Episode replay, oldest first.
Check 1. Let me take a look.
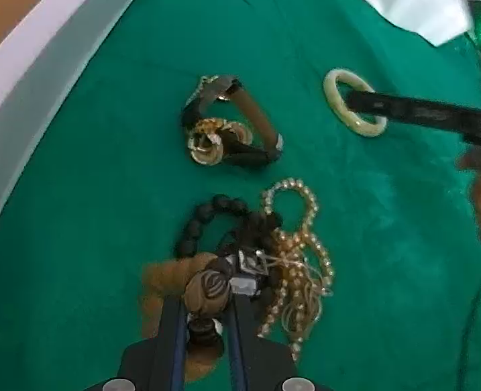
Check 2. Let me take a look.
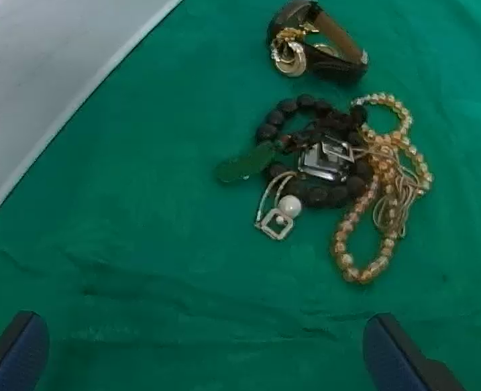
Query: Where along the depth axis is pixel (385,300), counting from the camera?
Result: 18.6 cm
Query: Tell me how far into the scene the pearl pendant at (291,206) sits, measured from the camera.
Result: 20.0 cm
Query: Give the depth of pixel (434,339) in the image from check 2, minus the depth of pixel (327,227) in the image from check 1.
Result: -11.7 cm
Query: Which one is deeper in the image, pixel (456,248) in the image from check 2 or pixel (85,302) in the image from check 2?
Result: pixel (456,248) in the image from check 2
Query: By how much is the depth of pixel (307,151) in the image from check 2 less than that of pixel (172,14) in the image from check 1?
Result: 10.7 cm
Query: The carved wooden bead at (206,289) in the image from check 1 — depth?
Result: 11.2 cm
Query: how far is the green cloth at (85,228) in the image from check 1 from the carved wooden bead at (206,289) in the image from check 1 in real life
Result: 11.7 cm
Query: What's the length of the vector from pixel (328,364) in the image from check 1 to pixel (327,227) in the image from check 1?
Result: 10.0 cm
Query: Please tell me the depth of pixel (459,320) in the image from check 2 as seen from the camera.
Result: 18.8 cm
